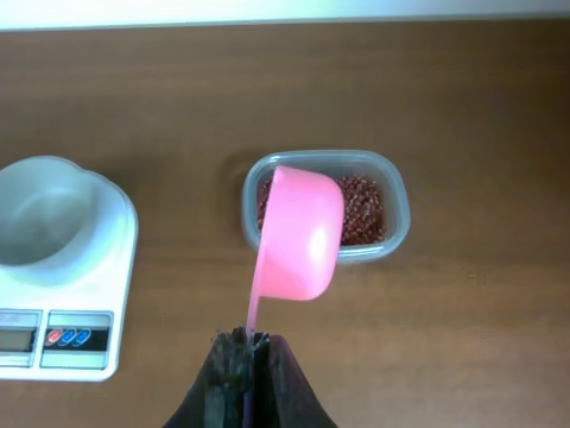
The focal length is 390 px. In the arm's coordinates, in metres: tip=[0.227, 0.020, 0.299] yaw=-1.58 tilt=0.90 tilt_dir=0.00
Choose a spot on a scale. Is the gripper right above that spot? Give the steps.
Scale: pixel (45, 315)
Going straight down, the gripper lands at: (262, 397)
Gap right in the image ≈ -0.220 m
Gap up in the image ≈ 0.072 m
Image right, in the arm's axes = (cos(yaw), sin(yaw)) = (cos(-1.58), sin(-1.58)) = (-0.009, -1.000)
Image up, in the arm's axes = (-sin(yaw), cos(yaw)) = (1.000, -0.009)
Move = gap right × image right + gap up × image up = -0.220 × (-0.009, -1.000) + 0.072 × (1.000, -0.009) = (0.074, 0.219) m
New position = tip + move = (0.227, 0.020) + (0.074, 0.219) = (0.301, 0.239) m
Length of the move = √(0.074² + 0.219²) = 0.231 m
Lined up (within 0.02 m)? 0.231 ≥ 0.02, so no
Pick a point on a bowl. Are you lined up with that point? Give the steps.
Bowl: pixel (336, 164)
Going straight down, the gripper lands at: (262, 397)
Gap right in the image ≈ 0.080 m
Gap up in the image ≈ 0.226 m
Image right, in the arm's axes = (cos(yaw), sin(yaw)) = (cos(-1.58), sin(-1.58)) = (-0.009, -1.000)
Image up, in the arm's axes = (-sin(yaw), cos(yaw)) = (1.000, -0.009)
Move = gap right × image right + gap up × image up = 0.080 × (-0.009, -1.000) + 0.226 × (1.000, -0.009) = (0.225, -0.082) m
New position = tip + move = (0.227, 0.020) + (0.225, -0.082) = (0.452, -0.062) m
Length of the move = √(0.225² + (-0.082)²) = 0.239 m
Lined up (within 0.02 m)? 0.239 ≥ 0.02, so no
